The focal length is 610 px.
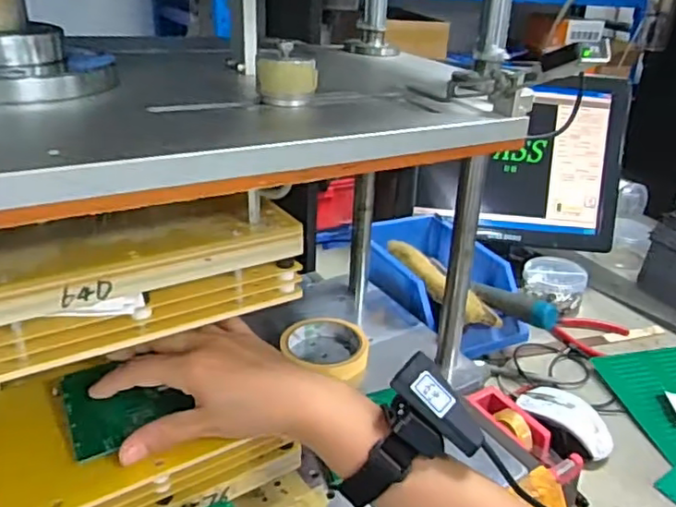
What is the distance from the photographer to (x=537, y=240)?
96.8 cm

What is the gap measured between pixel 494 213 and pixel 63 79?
2.363ft

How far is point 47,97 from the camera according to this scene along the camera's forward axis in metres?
0.41

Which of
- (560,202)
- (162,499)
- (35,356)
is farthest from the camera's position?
(560,202)

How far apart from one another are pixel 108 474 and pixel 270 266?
16.3 cm

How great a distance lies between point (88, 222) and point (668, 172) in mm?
1164

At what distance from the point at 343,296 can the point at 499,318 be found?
0.20 metres

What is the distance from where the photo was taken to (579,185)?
925mm

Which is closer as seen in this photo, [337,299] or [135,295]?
[135,295]

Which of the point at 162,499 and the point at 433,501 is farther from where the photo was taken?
the point at 162,499

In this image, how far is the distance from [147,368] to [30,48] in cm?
21.4

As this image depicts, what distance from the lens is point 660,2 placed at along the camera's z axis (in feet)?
3.49

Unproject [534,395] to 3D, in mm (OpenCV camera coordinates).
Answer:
(234, 169, 693)

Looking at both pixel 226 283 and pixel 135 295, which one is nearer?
pixel 135 295

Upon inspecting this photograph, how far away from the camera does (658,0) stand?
1.06m

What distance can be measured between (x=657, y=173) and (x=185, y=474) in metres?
1.15

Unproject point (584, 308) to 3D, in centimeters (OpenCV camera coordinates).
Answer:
(40.3, 9.1, 94.1)

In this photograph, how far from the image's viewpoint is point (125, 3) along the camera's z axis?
1.87 meters

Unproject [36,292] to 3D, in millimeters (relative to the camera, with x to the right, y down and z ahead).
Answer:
(-144, 19, 321)

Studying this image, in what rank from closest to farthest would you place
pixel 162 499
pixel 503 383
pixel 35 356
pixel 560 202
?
pixel 35 356, pixel 162 499, pixel 503 383, pixel 560 202

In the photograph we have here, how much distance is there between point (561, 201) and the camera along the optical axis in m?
0.94

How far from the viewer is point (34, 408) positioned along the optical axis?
0.46 m

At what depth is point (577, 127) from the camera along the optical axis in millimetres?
902
